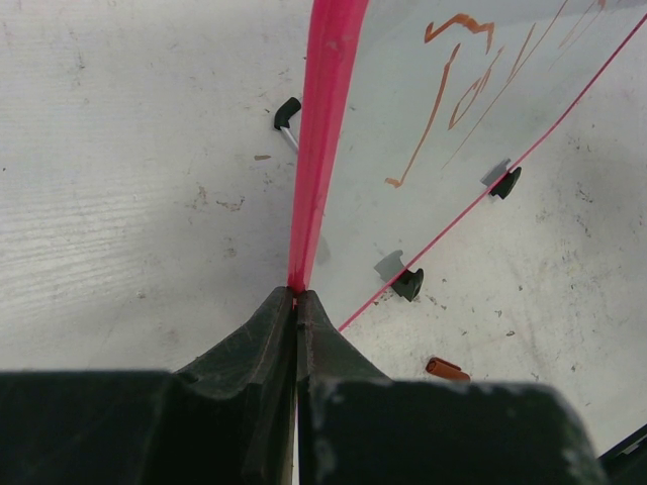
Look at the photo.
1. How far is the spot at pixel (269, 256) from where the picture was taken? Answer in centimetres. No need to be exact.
30 cm
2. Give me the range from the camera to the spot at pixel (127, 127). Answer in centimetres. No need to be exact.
27 cm
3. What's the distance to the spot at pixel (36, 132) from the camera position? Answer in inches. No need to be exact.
10 in
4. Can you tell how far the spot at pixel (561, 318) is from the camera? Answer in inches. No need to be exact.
17 in
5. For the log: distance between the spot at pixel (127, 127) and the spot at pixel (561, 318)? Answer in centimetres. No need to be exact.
43 cm
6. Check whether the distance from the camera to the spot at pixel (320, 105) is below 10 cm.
yes
